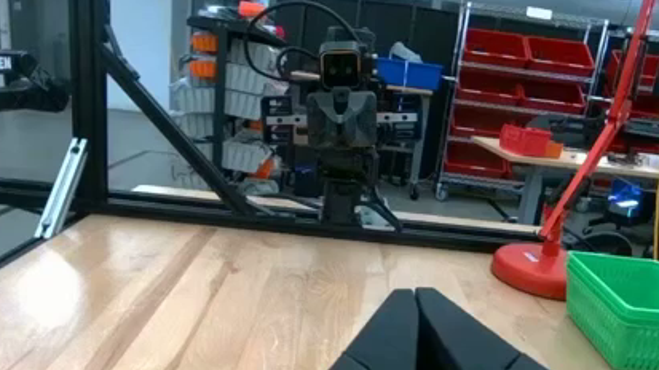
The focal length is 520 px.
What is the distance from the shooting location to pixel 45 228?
655mm

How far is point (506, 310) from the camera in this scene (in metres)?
0.56

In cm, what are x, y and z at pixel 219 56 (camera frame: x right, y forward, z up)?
(-48.9, 239.6, 57.2)

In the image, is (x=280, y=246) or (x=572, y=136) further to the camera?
(x=572, y=136)

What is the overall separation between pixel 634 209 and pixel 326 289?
3.20 metres

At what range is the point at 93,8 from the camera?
0.68 meters

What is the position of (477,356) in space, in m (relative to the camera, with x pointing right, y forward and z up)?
(0.021, 0.071, -0.024)

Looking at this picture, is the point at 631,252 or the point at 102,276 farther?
the point at 631,252

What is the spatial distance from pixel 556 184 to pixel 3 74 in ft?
7.95

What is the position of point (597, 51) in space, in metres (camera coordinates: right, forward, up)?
(1.852, 3.513, 0.919)

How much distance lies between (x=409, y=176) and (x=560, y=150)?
59.34 inches

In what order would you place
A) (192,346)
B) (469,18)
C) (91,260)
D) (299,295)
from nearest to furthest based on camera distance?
(192,346)
(299,295)
(91,260)
(469,18)

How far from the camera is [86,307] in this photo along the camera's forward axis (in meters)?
0.49

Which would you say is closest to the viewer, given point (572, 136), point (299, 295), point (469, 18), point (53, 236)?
point (299, 295)

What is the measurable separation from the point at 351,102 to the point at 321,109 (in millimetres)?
34

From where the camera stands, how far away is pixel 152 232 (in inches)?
27.53

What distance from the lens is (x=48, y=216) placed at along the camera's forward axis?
66.3 cm

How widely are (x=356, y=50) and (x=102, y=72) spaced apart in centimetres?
34.6

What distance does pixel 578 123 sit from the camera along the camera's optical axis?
2.68 meters

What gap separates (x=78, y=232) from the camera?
2.209ft

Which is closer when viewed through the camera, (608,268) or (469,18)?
(608,268)

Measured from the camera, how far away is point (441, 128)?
11.796ft

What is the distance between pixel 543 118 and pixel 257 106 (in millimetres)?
1615
